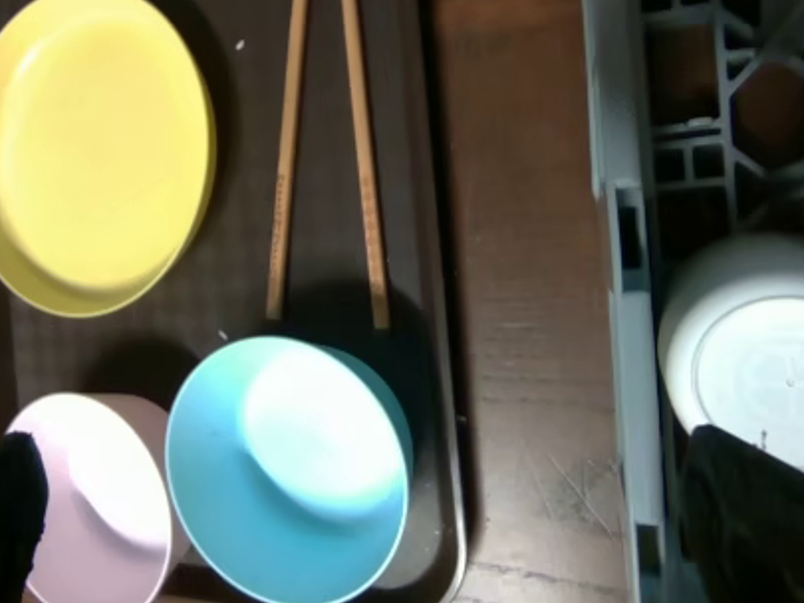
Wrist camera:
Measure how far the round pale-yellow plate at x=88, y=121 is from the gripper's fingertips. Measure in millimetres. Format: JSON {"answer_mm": 337}
